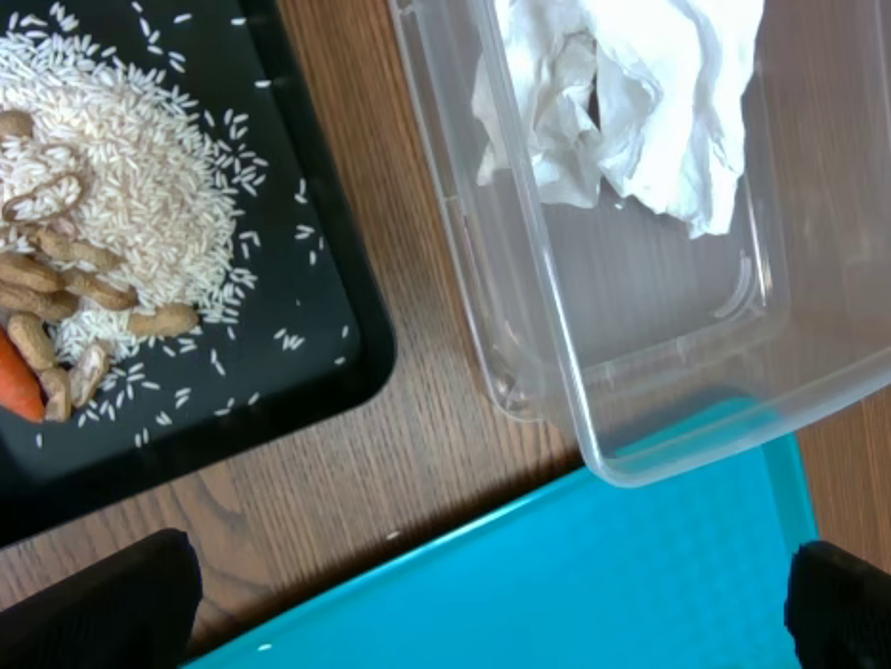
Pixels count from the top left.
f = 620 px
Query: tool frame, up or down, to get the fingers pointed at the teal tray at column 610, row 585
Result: down
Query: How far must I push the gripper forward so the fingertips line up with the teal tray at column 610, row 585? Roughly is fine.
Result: 19 cm
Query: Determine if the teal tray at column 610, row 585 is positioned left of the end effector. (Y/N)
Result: N
